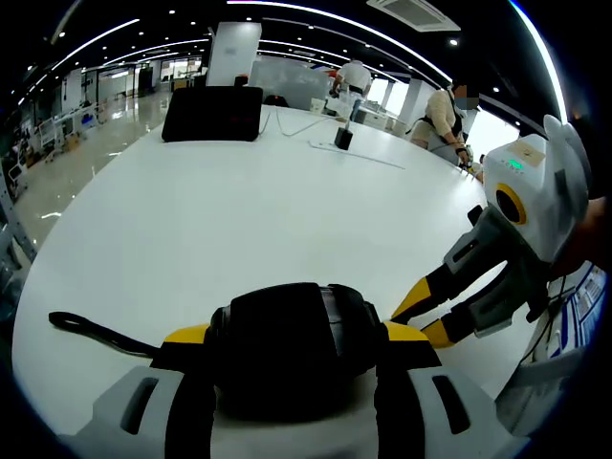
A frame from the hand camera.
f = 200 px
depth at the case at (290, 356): 6.9 cm
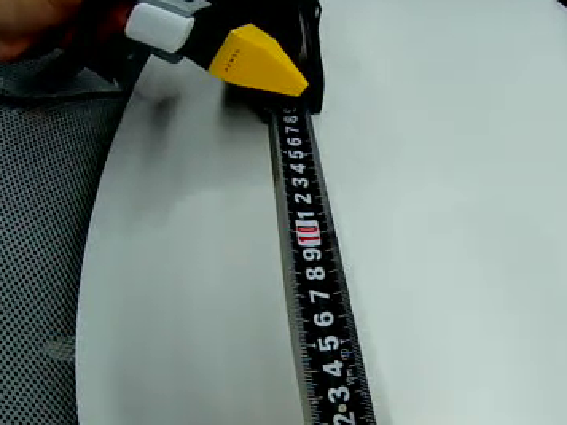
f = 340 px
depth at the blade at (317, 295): 12.2 cm
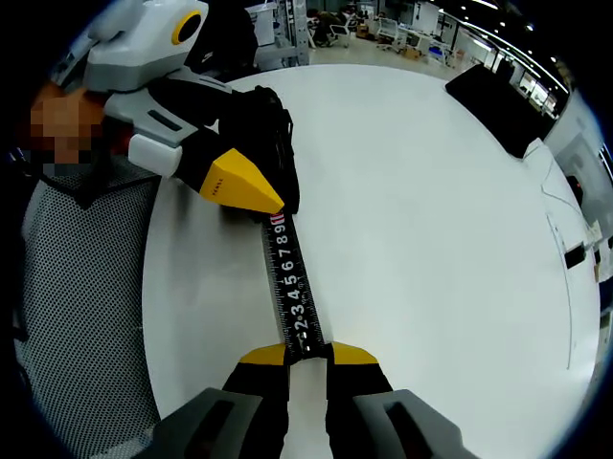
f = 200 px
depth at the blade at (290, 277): 11.8 cm
